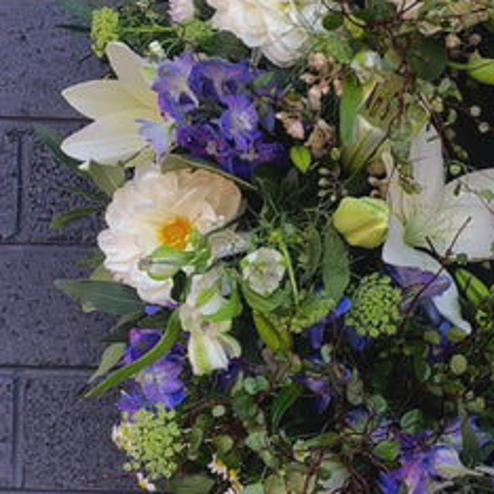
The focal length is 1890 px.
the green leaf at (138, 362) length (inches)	3.4
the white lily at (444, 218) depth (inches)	55.4
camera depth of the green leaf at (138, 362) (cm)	135.9
